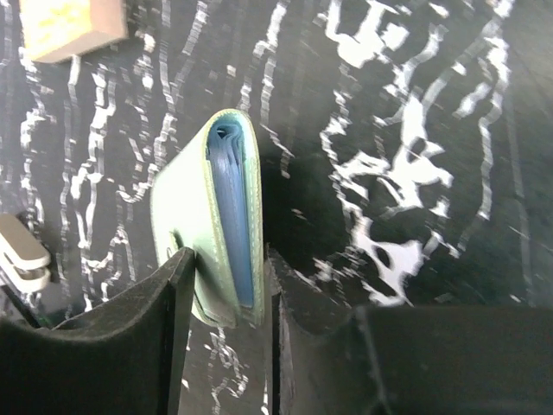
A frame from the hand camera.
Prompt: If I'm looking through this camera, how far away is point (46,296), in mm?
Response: 377

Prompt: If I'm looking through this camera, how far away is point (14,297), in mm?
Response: 443

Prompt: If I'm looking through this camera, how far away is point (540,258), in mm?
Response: 122

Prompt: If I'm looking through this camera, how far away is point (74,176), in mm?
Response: 296

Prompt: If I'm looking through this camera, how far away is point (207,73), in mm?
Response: 192

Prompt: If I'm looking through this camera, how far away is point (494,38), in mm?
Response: 120

